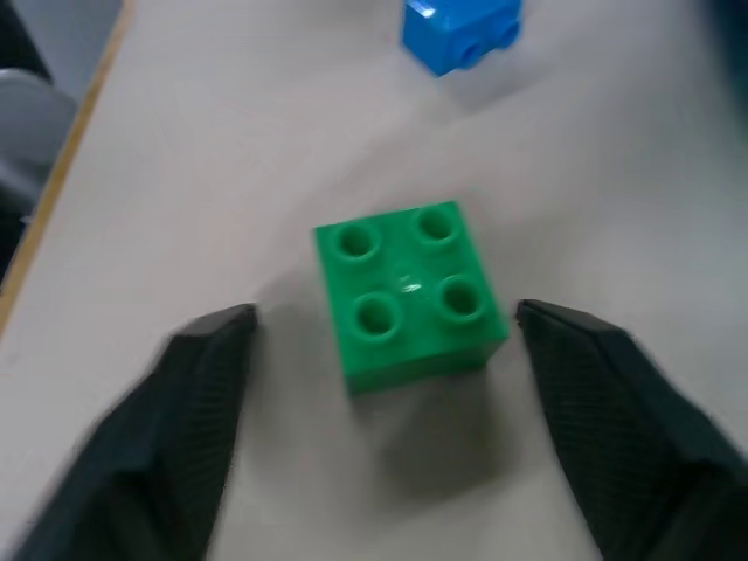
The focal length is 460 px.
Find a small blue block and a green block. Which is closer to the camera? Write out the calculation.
Small blue block: pixel (448, 34), depth ≈ 13.1 cm
Green block: pixel (416, 314), depth ≈ 9.0 cm
Compare the depths: 9.0 < 13.1
Closer: green block
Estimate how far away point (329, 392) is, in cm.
10.3
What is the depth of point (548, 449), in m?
0.096
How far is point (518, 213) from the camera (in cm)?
12.7
